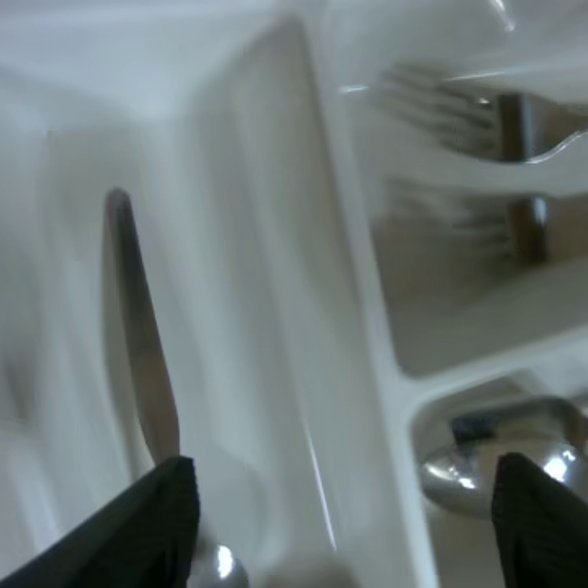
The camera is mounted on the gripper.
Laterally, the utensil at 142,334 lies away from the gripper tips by 61 millimeters to the left.
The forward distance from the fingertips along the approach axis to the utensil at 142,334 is 67 millimeters.
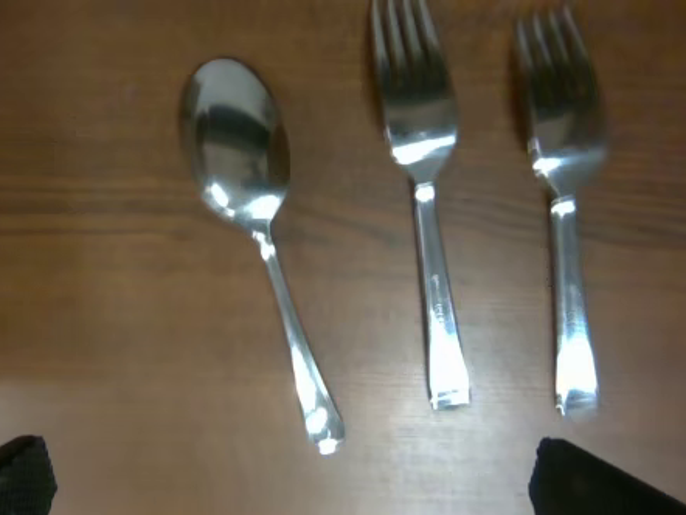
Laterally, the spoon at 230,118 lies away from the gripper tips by 23 millimeters to the left.
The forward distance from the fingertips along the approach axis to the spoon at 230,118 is 139 millimeters.
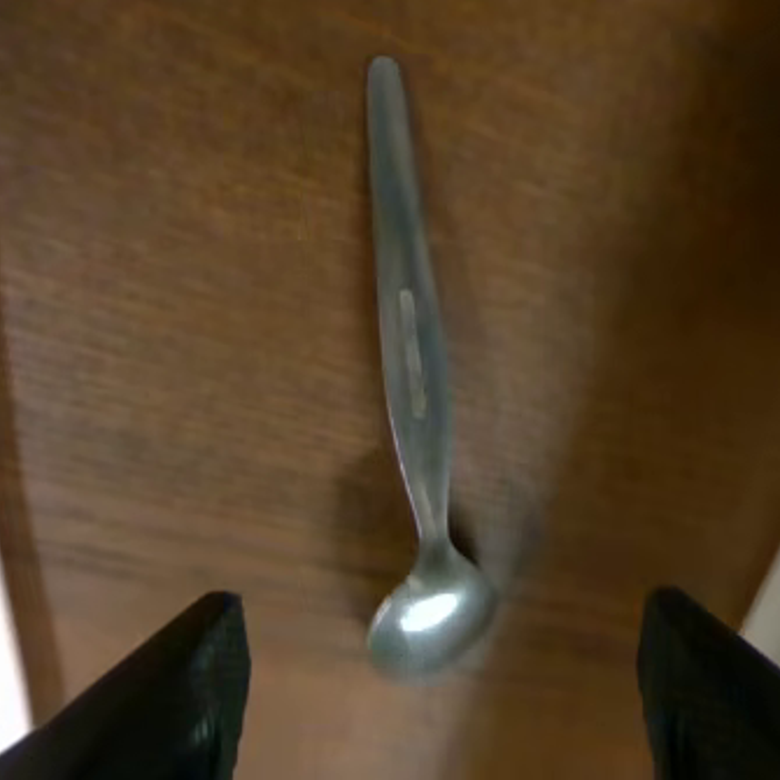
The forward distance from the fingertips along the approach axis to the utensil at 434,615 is 53 millimeters.
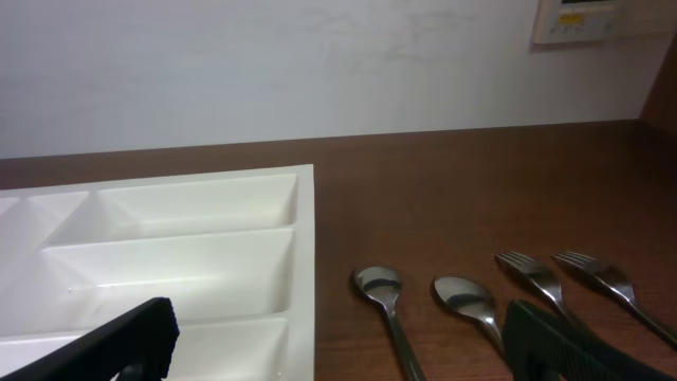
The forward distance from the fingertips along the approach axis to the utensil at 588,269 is 183 millimeters.
